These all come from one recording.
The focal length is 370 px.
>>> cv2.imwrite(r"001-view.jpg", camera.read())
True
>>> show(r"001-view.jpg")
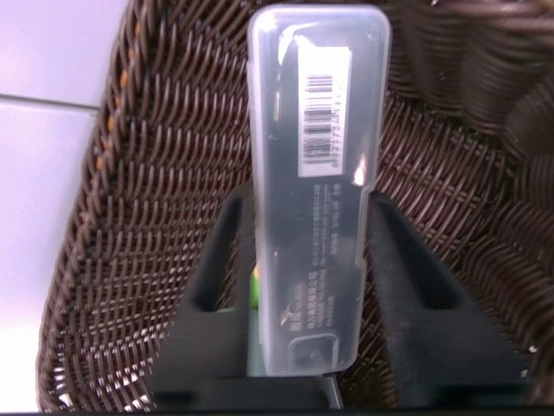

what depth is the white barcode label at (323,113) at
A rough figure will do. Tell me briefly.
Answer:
Close to 0.12 m.
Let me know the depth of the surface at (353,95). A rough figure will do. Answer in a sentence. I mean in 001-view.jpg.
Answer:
That's 0.12 m.
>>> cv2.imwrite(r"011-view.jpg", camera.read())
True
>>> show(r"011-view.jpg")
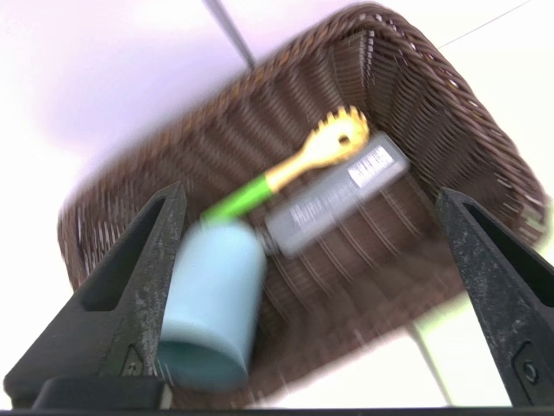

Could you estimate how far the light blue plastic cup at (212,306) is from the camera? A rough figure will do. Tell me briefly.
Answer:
Somewhere near 0.24 m.
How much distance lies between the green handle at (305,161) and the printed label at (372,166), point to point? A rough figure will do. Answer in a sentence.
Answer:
It comes to 0.06 m.
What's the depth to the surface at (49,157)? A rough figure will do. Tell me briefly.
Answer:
About 0.28 m.
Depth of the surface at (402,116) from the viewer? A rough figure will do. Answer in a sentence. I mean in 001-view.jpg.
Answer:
The surface at (402,116) sits about 0.19 m away.
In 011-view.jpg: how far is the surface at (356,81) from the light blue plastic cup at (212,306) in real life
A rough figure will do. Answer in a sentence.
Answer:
It comes to 0.20 m.
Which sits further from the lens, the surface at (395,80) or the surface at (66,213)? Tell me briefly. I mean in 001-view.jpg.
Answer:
The surface at (66,213).
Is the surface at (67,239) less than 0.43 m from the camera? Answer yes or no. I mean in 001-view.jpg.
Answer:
yes
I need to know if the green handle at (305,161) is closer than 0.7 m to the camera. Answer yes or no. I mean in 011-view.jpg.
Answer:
yes
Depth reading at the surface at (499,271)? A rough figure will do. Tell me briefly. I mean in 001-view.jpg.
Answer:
Roughly 0.15 m from the viewpoint.
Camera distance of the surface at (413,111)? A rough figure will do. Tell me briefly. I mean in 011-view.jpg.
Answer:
Roughly 0.27 m from the viewpoint.
